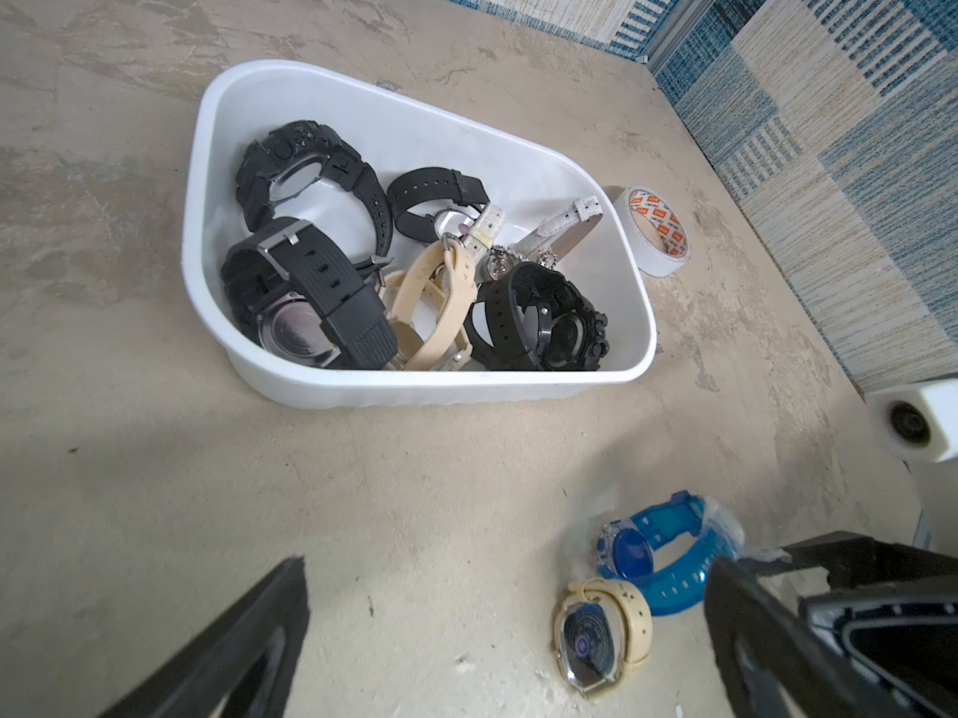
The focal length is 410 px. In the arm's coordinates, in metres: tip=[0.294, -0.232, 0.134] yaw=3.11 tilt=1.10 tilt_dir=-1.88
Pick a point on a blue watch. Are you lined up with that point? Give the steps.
Blue watch: pixel (671, 588)
Where the gripper would land, going straight down: (384, 594)
Error right in the picture ~ 0.124 m
Error up in the picture ~ 0.002 m
Picture right, in the arm's axes = (cos(yaw), sin(yaw)) = (cos(3.11), sin(3.11)) = (-1.000, 0.032)
Picture up, in the arm's axes = (-sin(yaw), cos(yaw)) = (-0.032, -1.000)
Move = error right * picture right + error up * picture up = 0.124 * (-1.000, 0.032) + 0.002 * (-0.032, -1.000) = (-0.124, 0.002) m
Target = tip + move = (0.294, -0.232) + (-0.124, 0.002) = (0.170, -0.230) m
Length of the move = sqrt((-0.124)**2 + 0.002**2) = 0.124 m
Lined up (within 0.02 m)? 0.124 >= 0.02, so no
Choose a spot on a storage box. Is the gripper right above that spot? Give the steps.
Storage box: pixel (405, 134)
Where the gripper would land, going straight down: (384, 594)
Error right in the picture ~ -0.037 m (measured parallel to the ground, though from here the point appears right of the landing spot)
Error up in the picture ~ 0.222 m
Picture right, in the arm's axes = (cos(yaw), sin(yaw)) = (cos(3.11), sin(3.11)) = (-1.000, 0.032)
Picture up, in the arm's axes = (-sin(yaw), cos(yaw)) = (-0.032, -1.000)
Move = error right * picture right + error up * picture up = -0.037 * (-1.000, 0.032) + 0.222 * (-0.032, -1.000) = (0.030, -0.223) m
Target = tip + move = (0.294, -0.232) + (0.030, -0.223) = (0.324, -0.455) m
Length of the move = sqrt(0.030**2 + (-0.223)**2) = 0.225 m
Lined up (within 0.02 m)? 0.225 >= 0.02, so no
